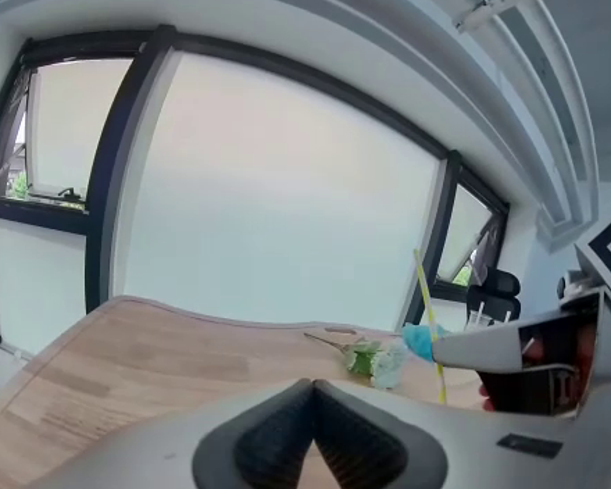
**What's farther from the viewpoint: point (x=210, y=216) or point (x=374, y=127)?**
point (x=374, y=127)

**Please report how much more distance separates the camera from point (x=493, y=243) than from point (x=315, y=188). (Unit: cm)**
54.1 cm

**Along the viewing direction, how far away is point (x=352, y=373), in cm?**
40.3 cm

**So how far away from us is point (x=206, y=291) in this picture, in cm?**
84.1 cm

**How far does point (x=331, y=318) lie from the point of view of this shot, in cm?**
105.2 cm

**So how far is point (x=331, y=318) from point (x=206, y=291), in cm?**
63.6 cm

**Please estimate how far point (x=493, y=243) lies from point (x=210, y=216). (Unit: cm)**
216.2 cm

